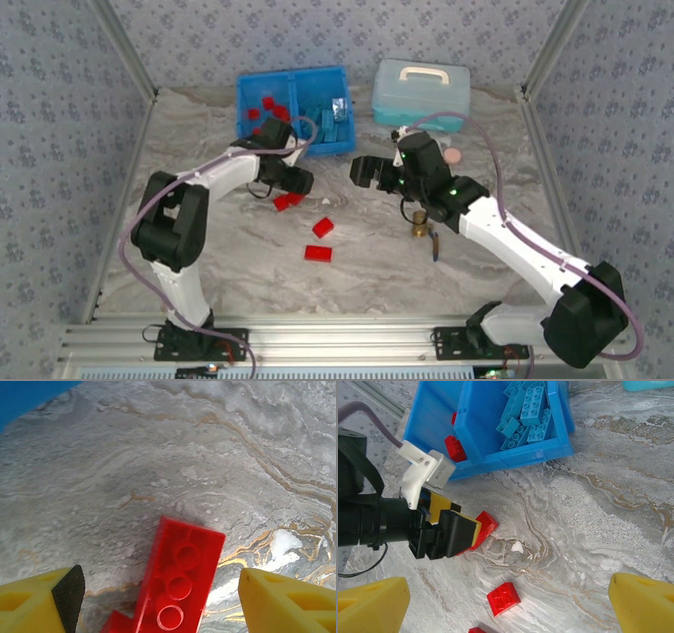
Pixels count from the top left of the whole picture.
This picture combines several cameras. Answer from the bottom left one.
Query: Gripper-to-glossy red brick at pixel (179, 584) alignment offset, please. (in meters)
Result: right by 0.010 meters and down by 0.017 meters
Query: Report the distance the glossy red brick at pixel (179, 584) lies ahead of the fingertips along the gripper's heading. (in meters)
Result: 0.014 meters
